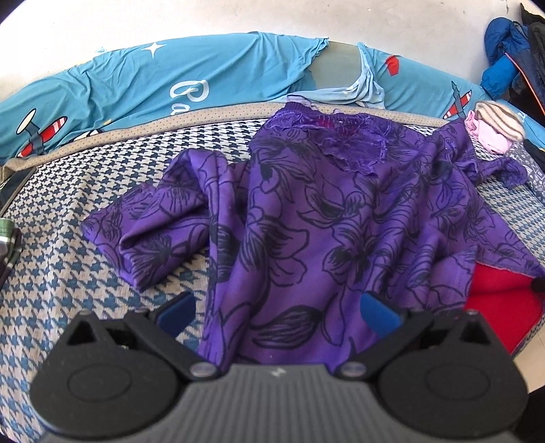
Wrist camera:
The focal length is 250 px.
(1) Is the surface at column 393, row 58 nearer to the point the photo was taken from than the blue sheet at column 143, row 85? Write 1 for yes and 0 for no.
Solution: 0
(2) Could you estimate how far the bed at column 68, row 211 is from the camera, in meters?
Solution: 0.244
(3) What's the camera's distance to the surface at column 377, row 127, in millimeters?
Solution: 405
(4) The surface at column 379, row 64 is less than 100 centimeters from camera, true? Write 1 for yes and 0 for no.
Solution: 1
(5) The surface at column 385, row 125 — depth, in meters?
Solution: 0.410
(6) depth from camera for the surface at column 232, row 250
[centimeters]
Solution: 20.2
